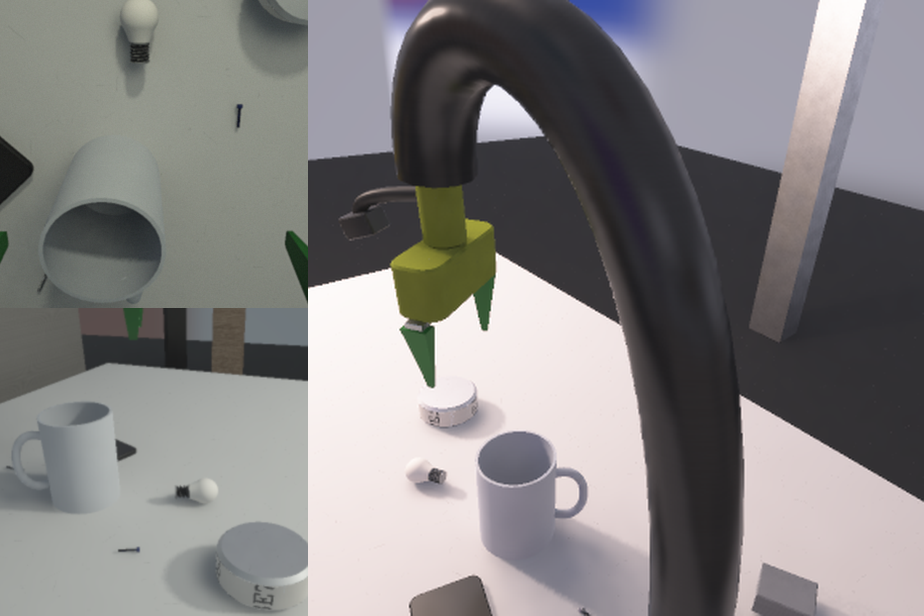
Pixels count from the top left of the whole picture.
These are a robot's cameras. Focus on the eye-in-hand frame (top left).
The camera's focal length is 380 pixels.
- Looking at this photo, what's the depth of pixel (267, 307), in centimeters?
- about 44.1 centimeters
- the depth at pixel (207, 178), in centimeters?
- about 37.0 centimeters
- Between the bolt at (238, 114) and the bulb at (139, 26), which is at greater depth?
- the bolt
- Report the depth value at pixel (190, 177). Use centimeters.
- about 36.9 centimeters
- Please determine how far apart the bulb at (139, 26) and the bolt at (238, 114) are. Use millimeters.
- about 122 millimeters
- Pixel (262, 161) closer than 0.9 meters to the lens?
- yes
